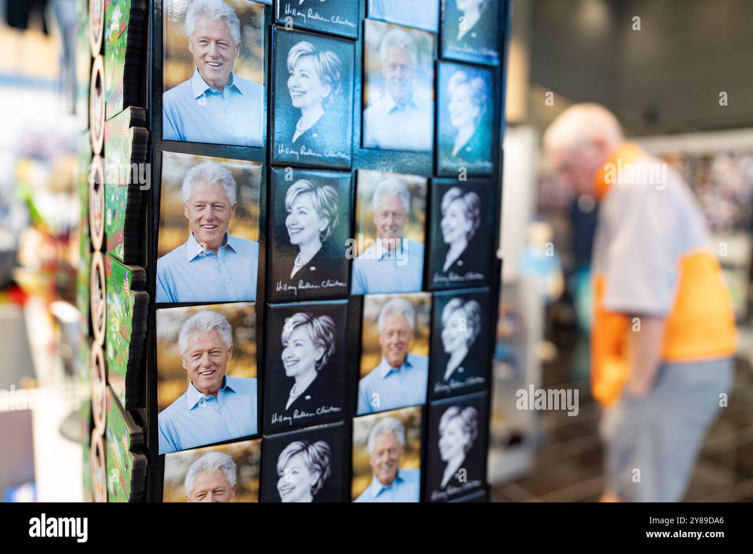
Relative to the camera, the orange and white shirt at 654,270 sits at a depth of 2.4 m.
